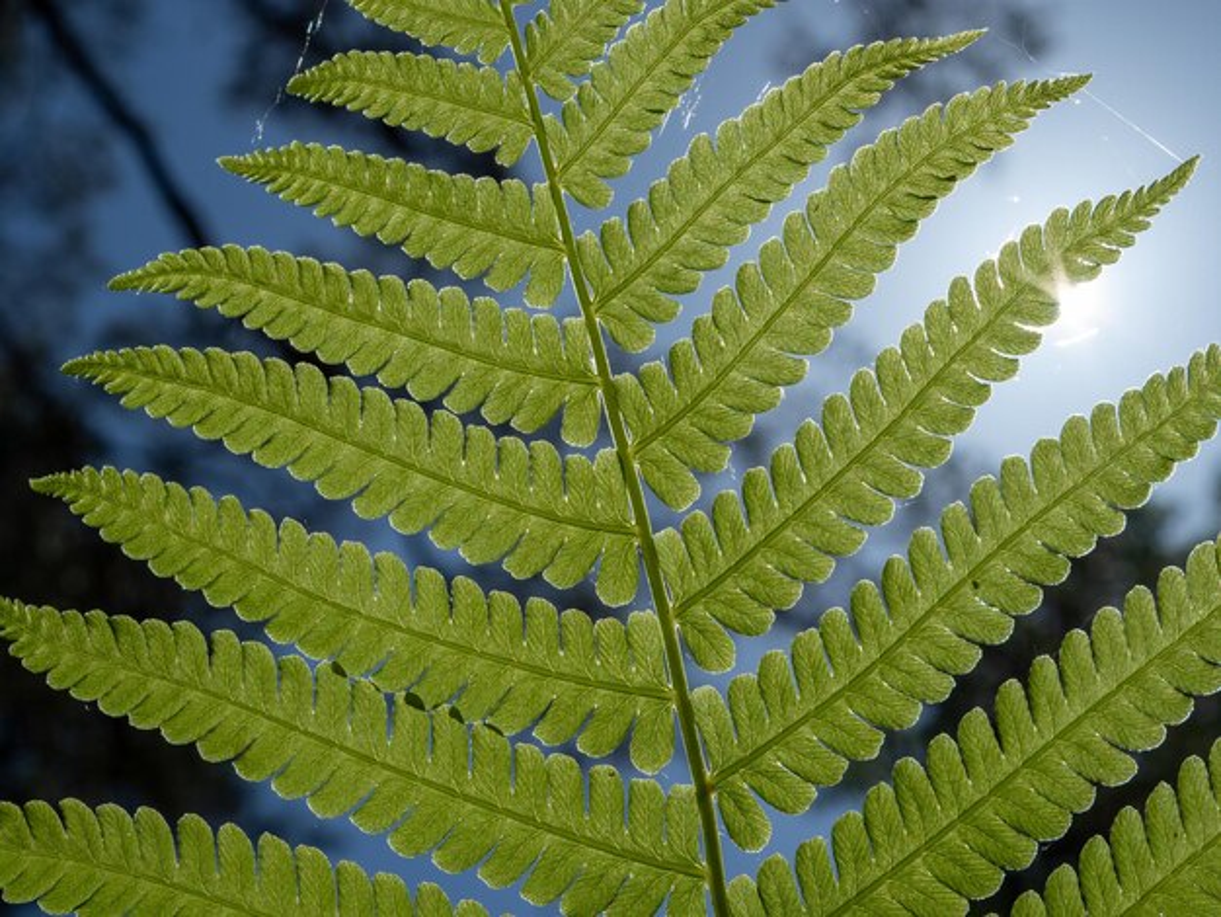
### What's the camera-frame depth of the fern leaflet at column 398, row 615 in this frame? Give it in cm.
Around 26.1cm

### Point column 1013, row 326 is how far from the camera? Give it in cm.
Around 26.0cm

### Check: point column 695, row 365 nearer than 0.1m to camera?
No

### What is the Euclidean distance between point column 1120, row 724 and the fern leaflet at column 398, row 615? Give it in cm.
Around 9.7cm

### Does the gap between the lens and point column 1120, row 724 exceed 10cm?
Yes

